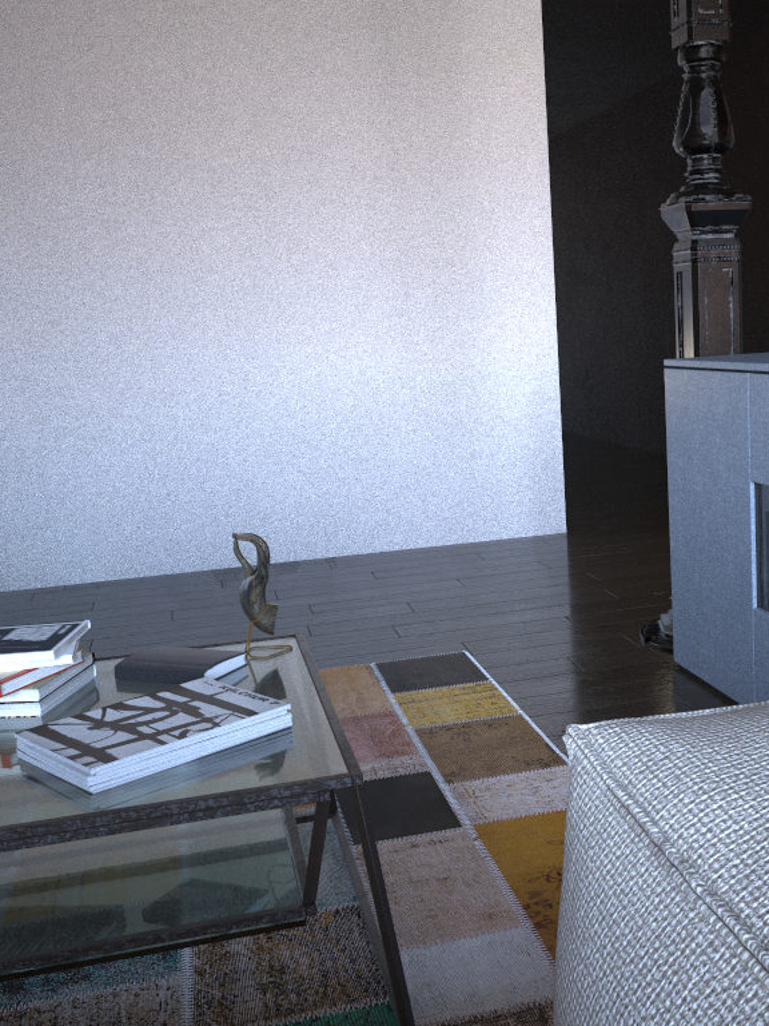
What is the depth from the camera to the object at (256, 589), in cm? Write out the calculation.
Opposite edges: (254, 533), (267, 658)
Physical size across the line of sight ~ 22.0 cm
Size in pixels = sqrt((267 - 254)**2 + (658 - 533)**2) = 126 px
Focal length ~ 1180 px
Depth = focal length * physical size / size in pixels = 1180 * 22.0 / 126 = 206.0 cm
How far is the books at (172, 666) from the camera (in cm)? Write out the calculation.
Opposite edges: (114, 666), (245, 666)
Physical size across the line of sight ~ 22.1 cm
Size in pixels = 245 - 114 = 131 px
Depth = focal length * physical size / size in pixels = 1180 * 22.1 / 131 = 199.1 cm
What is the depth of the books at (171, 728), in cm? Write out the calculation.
Opposite edges: (42, 770), (279, 700)
Physical size across the line of sight ~ 34.9 cm
Size in pixels = sqrt((279 - 42)**2 + (770 - 700)**2) = 247 px
Depth = focal length * physical size / size in pixels = 1180 * 34.9 / 247 = 166.7 cm
